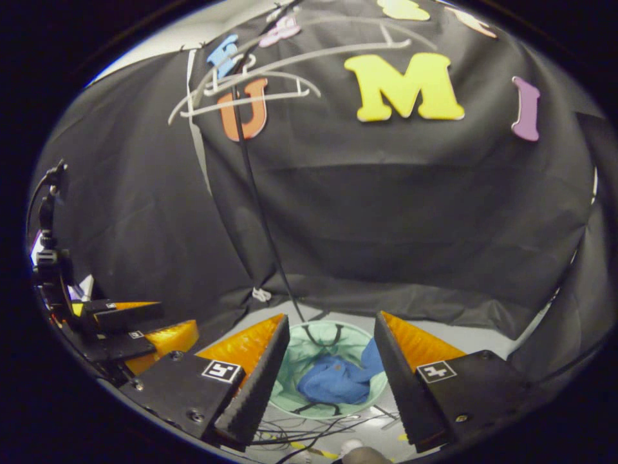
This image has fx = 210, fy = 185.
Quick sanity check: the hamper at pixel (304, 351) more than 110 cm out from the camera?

no

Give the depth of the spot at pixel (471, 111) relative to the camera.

It's roughly 36.0 cm from the lens.

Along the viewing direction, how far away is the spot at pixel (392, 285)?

I'd say 96.3 cm.

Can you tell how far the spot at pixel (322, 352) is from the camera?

Its depth is about 52.1 cm.

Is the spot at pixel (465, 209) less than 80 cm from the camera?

yes

